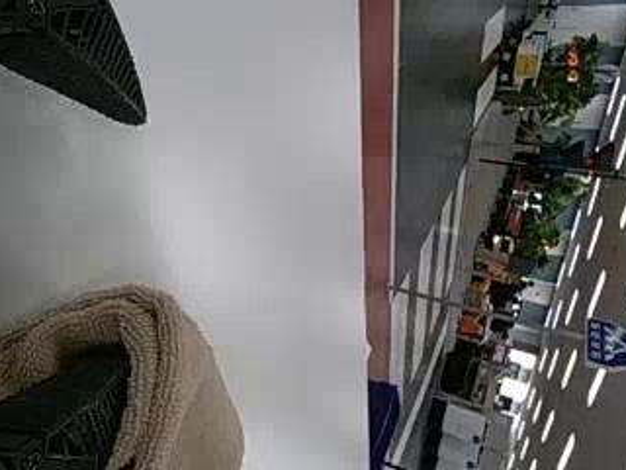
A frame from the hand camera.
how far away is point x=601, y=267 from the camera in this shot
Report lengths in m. 7.99
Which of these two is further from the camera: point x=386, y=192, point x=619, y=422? point x=619, y=422
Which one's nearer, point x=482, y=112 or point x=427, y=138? point x=427, y=138
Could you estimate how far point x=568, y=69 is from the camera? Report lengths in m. 7.95
